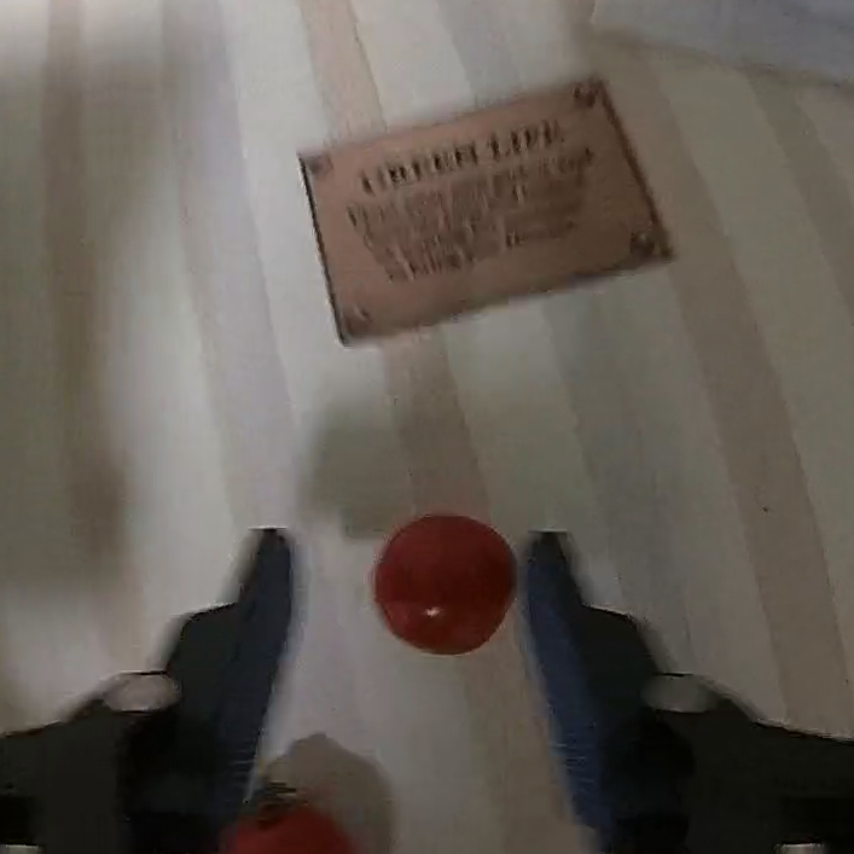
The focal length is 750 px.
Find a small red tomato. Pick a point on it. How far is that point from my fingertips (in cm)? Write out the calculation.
Where the fingertips would meet: pixel (414, 567), depth ≈ 12.9 cm
Small red tomato: pixel (443, 582), depth ≈ 12.7 cm
Forward = object depth - fingertip depth = 12.7 - 12.9 = -0.2 cm
Right of the fingertips ≈ 0.5 cm
Down from the fingertips ≈ 0.2 cm
Total distance = √(forward² + right² + down²) = √((-0.2)² + 0.5² + 0.2²) = 0.6 cm
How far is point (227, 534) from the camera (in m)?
0.15
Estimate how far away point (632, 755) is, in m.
0.07
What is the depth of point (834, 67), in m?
0.15
